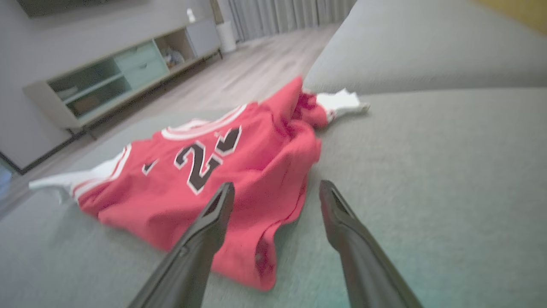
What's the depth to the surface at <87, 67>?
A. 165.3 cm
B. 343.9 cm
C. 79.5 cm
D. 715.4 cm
A
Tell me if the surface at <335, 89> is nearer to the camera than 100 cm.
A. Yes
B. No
A
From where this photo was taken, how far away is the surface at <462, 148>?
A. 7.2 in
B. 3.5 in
A
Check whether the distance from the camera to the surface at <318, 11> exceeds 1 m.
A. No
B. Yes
B
